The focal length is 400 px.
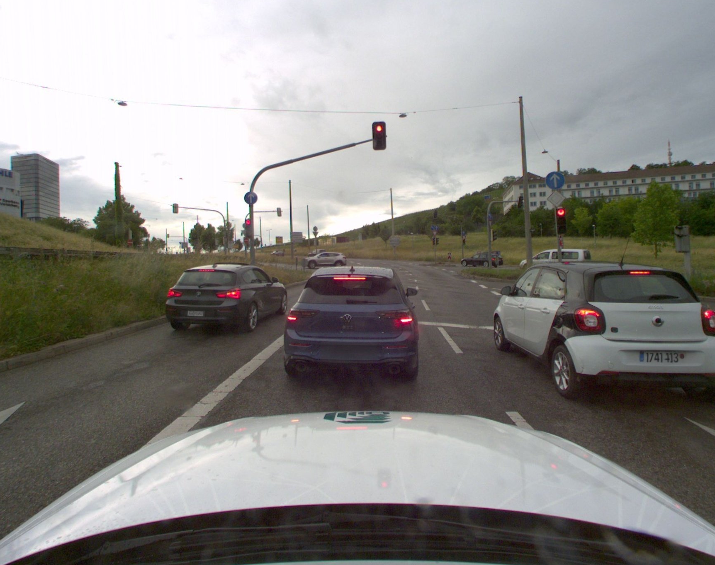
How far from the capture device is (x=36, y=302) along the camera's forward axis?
6966 mm

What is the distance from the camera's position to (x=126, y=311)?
8788mm

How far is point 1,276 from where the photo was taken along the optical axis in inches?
265

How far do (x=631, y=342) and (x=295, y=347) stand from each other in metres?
3.63

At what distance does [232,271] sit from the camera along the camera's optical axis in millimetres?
8387

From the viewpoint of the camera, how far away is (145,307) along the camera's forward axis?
380 inches

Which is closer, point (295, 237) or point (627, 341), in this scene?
point (627, 341)

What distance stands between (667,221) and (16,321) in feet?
151

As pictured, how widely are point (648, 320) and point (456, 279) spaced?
21571mm

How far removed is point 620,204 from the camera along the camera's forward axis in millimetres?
77091

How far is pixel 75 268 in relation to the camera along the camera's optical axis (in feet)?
32.1

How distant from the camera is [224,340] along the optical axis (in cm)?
780

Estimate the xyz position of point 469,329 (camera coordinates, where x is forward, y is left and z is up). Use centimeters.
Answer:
(904, -249, -101)

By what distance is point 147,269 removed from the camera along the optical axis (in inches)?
433

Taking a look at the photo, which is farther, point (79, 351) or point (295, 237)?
point (295, 237)

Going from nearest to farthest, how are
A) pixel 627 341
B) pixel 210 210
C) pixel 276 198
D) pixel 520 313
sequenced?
pixel 627 341 → pixel 520 313 → pixel 276 198 → pixel 210 210

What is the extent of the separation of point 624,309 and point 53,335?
827 centimetres

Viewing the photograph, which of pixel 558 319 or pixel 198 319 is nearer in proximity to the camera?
pixel 558 319

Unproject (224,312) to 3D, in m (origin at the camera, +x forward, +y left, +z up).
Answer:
(8.05, 2.65, -0.58)

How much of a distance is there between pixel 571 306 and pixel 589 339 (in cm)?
38

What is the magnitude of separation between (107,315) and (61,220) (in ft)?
220

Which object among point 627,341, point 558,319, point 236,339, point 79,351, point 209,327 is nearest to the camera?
point 627,341

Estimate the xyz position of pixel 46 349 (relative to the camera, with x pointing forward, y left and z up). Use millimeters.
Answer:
(6330, 4904, -1031)
